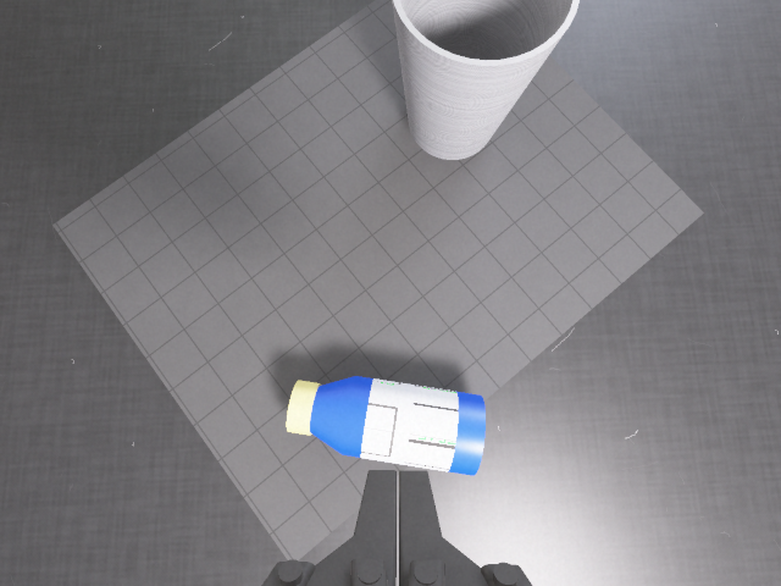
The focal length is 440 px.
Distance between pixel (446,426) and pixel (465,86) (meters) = 0.174
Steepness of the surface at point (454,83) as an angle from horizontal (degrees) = 83
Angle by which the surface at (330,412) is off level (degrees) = 25
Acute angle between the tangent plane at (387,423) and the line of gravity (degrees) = 87
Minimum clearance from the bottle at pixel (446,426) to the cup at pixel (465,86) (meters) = 0.154
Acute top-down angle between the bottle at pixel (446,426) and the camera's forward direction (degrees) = 82
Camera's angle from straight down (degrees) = 10
